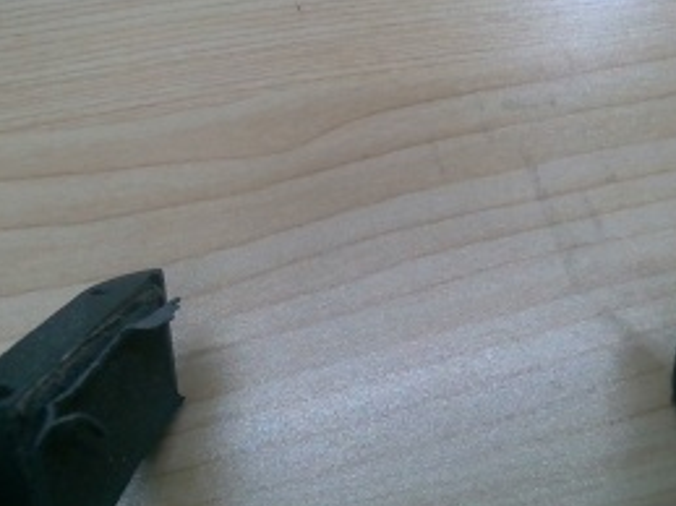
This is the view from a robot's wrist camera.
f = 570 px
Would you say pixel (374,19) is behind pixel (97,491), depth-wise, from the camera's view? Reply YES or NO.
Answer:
YES
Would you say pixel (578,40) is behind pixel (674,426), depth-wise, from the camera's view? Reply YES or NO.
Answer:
YES
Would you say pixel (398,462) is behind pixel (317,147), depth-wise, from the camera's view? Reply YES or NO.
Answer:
NO
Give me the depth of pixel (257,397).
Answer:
approximately 10.1 cm
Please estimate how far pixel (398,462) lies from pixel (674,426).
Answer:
approximately 4.8 cm
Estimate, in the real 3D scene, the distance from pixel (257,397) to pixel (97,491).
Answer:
approximately 3.5 cm
